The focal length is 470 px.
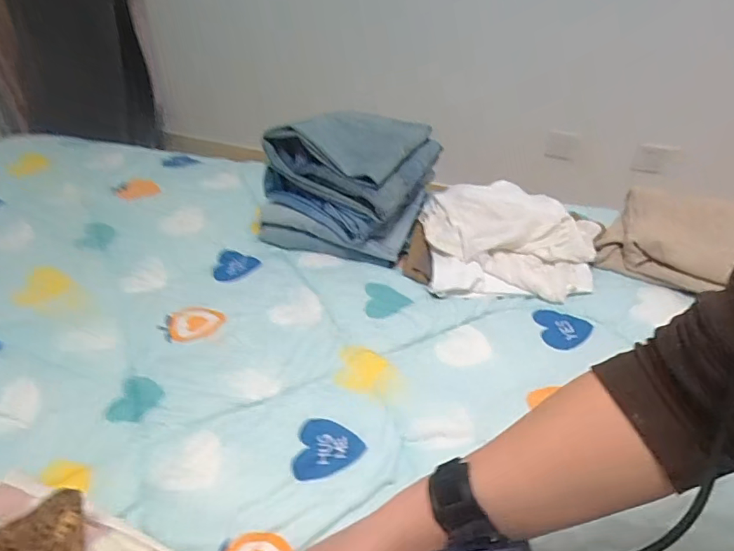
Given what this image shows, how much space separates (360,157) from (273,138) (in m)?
0.167

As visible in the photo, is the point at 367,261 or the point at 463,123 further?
the point at 463,123

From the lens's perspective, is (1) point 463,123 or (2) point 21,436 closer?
(2) point 21,436

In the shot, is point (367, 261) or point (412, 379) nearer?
point (412, 379)

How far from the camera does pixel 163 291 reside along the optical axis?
2.708 ft

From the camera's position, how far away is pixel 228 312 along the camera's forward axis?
30.84 inches

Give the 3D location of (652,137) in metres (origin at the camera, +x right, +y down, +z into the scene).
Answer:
(0.898, -0.434, 1.468)

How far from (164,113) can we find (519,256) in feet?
6.244

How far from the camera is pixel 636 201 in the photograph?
820mm

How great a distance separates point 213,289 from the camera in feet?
2.691

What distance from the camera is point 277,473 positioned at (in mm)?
580

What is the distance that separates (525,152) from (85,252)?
3.997ft

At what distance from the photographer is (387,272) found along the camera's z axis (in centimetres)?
84.6

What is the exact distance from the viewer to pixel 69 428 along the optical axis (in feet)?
2.039

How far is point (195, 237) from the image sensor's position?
3.009 ft

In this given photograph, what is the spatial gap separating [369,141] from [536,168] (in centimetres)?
85.9

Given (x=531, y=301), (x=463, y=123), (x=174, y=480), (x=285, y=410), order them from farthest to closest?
1. (x=463, y=123)
2. (x=531, y=301)
3. (x=285, y=410)
4. (x=174, y=480)

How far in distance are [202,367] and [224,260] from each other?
245mm

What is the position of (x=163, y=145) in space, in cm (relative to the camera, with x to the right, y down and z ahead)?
(-109.1, -69.6, 250.3)

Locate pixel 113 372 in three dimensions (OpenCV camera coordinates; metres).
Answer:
(-0.378, 0.146, 0.697)

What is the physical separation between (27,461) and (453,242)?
26.93 inches

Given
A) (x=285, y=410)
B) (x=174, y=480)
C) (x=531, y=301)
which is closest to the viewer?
(x=174, y=480)

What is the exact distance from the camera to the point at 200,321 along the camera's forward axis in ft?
2.516
